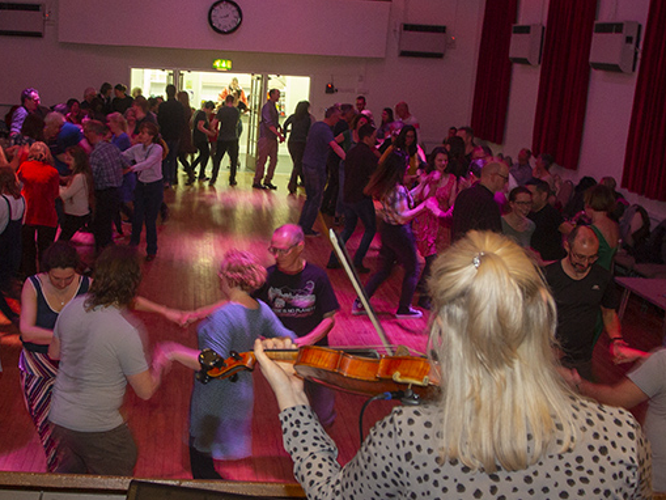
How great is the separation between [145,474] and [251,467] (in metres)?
0.62

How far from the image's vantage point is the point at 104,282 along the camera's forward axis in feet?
11.3

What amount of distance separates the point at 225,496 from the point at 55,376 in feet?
5.27

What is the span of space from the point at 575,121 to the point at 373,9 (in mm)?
5585

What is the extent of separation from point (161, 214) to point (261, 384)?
21.2ft

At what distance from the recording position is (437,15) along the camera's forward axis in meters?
17.9

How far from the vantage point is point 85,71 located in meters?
17.0

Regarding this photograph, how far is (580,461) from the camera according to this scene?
157cm

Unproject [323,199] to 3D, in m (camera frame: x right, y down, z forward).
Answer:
(-0.14, -0.63, 12.03)

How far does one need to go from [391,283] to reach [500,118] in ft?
25.0

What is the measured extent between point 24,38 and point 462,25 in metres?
8.08

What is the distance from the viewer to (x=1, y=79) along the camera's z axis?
658 inches

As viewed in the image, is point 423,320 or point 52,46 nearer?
point 423,320

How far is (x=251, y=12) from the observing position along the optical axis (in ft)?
55.2

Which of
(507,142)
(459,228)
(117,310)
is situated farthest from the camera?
(507,142)

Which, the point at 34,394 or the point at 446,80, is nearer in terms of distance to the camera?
the point at 34,394

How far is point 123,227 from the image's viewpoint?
36.3 feet

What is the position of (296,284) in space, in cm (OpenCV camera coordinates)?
(-19, 18, 461)

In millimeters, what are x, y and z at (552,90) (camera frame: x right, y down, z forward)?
(3121, -2244, 13931)

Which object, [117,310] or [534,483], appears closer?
[534,483]

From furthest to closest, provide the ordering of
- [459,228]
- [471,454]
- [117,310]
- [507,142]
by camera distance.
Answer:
1. [507,142]
2. [459,228]
3. [117,310]
4. [471,454]

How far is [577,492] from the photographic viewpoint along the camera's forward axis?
155 centimetres

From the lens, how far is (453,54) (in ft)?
59.5
